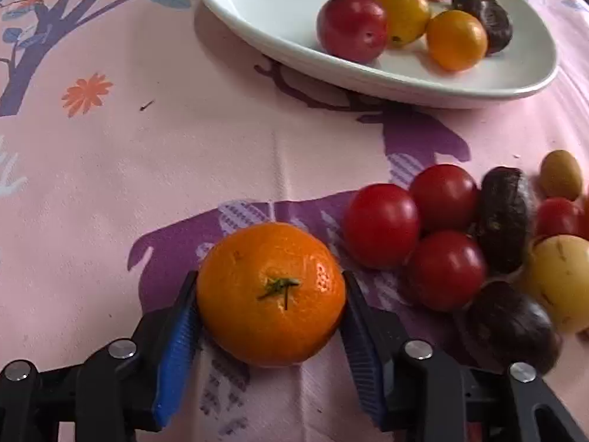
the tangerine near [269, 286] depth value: 9.2 centimetres.
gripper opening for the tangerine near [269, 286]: 4.2 centimetres.
